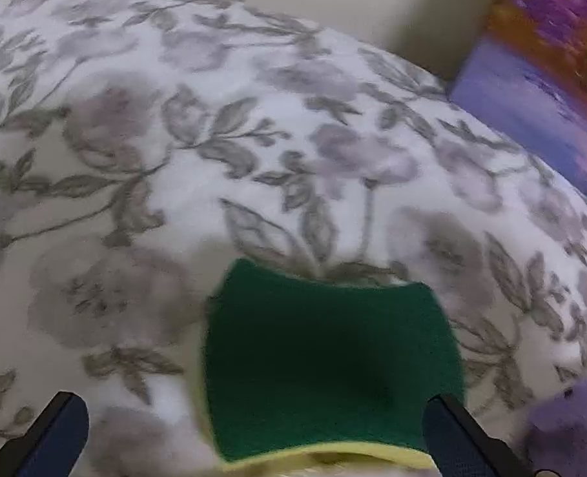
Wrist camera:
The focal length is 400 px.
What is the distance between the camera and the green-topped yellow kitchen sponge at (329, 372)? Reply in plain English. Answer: Seen from the camera, the green-topped yellow kitchen sponge at (329, 372) lies at a depth of 12.7 centimetres.
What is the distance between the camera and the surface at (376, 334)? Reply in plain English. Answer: Seen from the camera, the surface at (376, 334) lies at a depth of 14.0 centimetres.
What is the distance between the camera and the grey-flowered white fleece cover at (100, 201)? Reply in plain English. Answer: Seen from the camera, the grey-flowered white fleece cover at (100, 201) lies at a depth of 17.8 centimetres.
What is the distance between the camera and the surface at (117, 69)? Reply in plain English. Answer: Seen from the camera, the surface at (117, 69) lies at a depth of 23.3 centimetres.
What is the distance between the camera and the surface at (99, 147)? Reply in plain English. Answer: Seen from the camera, the surface at (99, 147) lies at a depth of 19.5 centimetres.
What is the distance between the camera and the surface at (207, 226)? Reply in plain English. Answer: Seen from the camera, the surface at (207, 226) lies at a depth of 18.4 centimetres.
